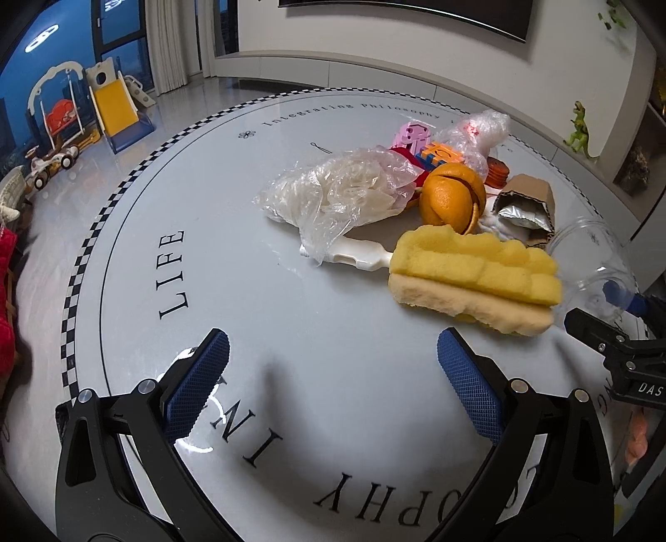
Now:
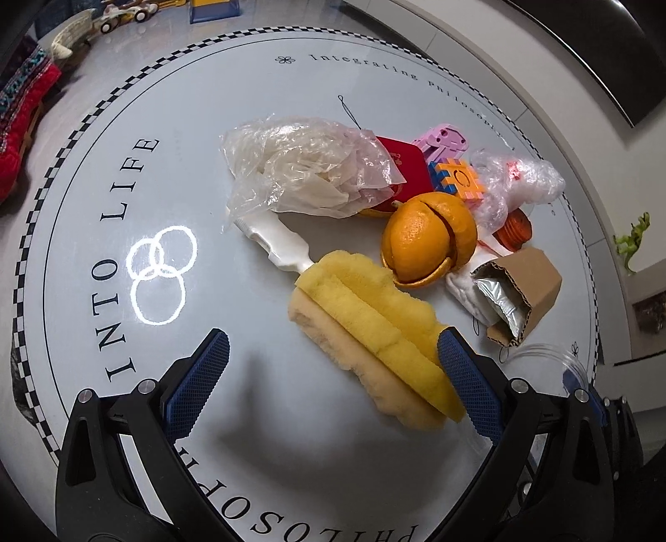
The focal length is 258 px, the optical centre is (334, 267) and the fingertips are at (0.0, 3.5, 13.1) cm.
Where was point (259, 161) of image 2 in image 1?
[322, 197]
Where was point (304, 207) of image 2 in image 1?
[374, 215]
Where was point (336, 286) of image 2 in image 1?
[421, 253]
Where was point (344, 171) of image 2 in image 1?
[382, 181]
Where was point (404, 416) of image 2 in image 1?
[522, 325]
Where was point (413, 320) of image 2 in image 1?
[486, 246]
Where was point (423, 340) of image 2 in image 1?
[502, 255]
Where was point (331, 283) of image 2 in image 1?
[416, 253]
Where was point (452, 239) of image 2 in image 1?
[470, 188]
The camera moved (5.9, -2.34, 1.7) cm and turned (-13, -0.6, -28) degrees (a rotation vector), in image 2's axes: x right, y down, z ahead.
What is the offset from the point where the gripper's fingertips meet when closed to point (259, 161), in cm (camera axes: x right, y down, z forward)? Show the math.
Match in image 1: (322, 197)
Lens distortion: small
Corrected for the turn = (322, 197) rotated by (13, 0.6, 28) degrees = (376, 135)
Shift in x = 376 − 259 = 117 px
Pixels from centre = 376 − 334 = 42 px
Depth = (focal length × move right − pixels from centre × move ahead) / shift = (258 × 5.9 − 42 × 1.7) / 117 = (1522.2 − 71.4) / 117 = 1450.8 / 117 = 12.4 cm
Right of the camera ≈ -3.9 cm
Down from the camera ≈ -5.5 cm
Offset = (right, down, depth) − fingertips = (-3.9, -5.5, 12.4) − (0.0, 3.5, 13.1) = (-3.9, -9.0, -0.7) cm
Between the fingers? no
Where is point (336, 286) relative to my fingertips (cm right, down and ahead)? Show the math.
Match in image 1: (421, 253)
Lens distortion: small
Corrected for the turn = (421, 253) rotated by (13, 0.6, 28) degrees = (436, 240)
Shift in x = 436 − 336 = 100 px
Pixels from centre = 436 − 334 = 102 px
Depth = (focal length × move right − pixels from centre × move ahead) / shift = (258 × 5.9 − 102 × 1.7) / 100 = (1522.2 − 173.4) / 100 = 1348.8 / 100 = 13.5 cm
Right of the camera = (x − centre x) × depth / focal length = (336 − 334) × 13.5 / 258 = 0.1 cm
Down from the camera = (y − centre y) × depth / focal length = (286 − 267) × 13.5 / 258 = 1.0 cm
Offset = (right, down, depth) − fingertips = (0.1, 1.0, 13.5) − (0.0, 3.5, 13.1) = (0.1, -2.5, 0.4) cm
Between the fingers? no
